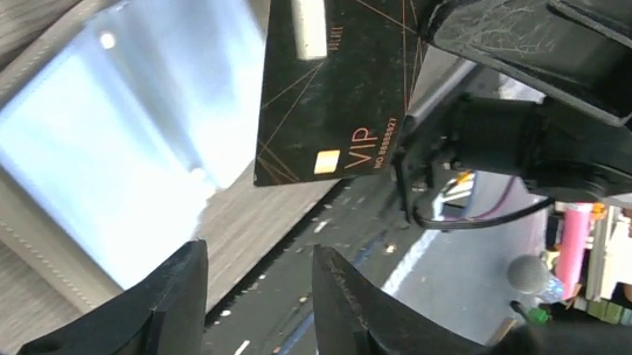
### Measured only along the gripper's pointing direction, how far away from the fingertips is the dark credit card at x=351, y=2?
Options: 47 mm | 78 mm
47 mm

### is the dark credit card more right than the gripper fingers
Options: Yes | No
Yes

